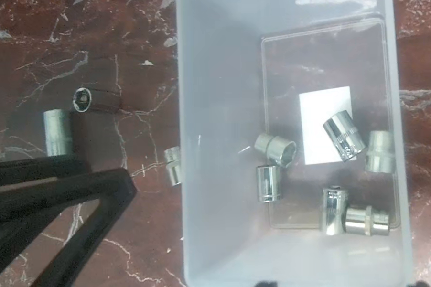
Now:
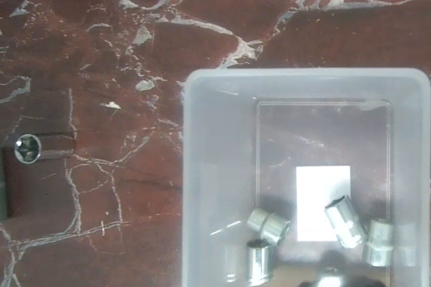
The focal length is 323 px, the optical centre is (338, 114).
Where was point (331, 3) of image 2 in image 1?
out of view
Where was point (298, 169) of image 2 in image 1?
[301, 96]
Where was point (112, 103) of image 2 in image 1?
[147, 62]
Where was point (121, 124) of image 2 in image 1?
[154, 78]
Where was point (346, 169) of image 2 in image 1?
[345, 90]
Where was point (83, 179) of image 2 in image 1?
[127, 129]
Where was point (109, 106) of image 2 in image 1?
[144, 64]
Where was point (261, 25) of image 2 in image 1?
out of view
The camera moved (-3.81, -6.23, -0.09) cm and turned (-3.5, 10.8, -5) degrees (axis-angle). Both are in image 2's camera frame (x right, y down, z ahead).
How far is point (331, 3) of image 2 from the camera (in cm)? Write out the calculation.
In image 1: out of view, so can't triangulate
Depth ≈ 21.4 cm
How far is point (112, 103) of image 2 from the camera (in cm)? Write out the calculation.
In image 1: (147, 62)
Lens distortion: small
Without the rotation = (147, 62) rotated by (3.5, -10.8, 5) degrees = (57, 10)
Shift in y = 10 - 103 = -93 px
Pixels from centre = 10 - 114 = -104 px
Depth = (focal length · move down - pixels from centre · move ahead) / shift = (323 · (-6.23) - (-104) · (-0.09)) / (-93) = (-2012.29 - 9.36) / (-93) = -2021.65 / (-93) = 21.7 cm
